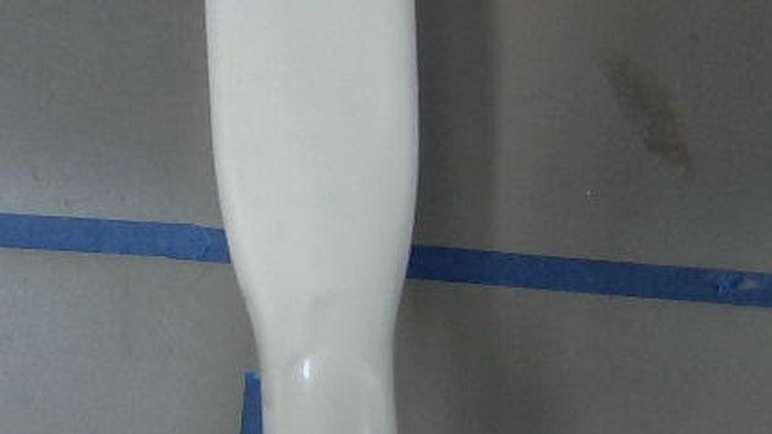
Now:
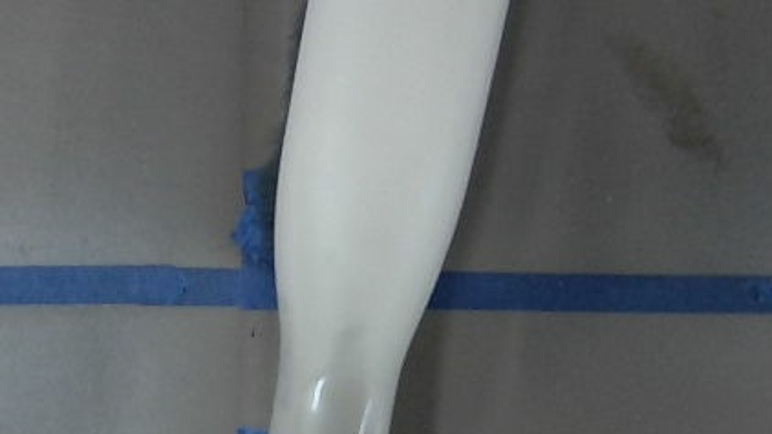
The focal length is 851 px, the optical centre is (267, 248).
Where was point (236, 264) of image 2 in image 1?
hidden
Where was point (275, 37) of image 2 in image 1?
out of view
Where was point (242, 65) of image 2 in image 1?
out of view
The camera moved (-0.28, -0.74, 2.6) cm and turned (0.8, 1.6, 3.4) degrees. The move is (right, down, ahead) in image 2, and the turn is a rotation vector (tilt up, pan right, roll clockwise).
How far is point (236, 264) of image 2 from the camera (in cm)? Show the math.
In image 1: hidden, so can't triangulate
Depth by eye ~ 22.7 cm
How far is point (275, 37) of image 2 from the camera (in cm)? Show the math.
In image 1: out of view, so can't triangulate
Depth by eye ~ 22.5 cm
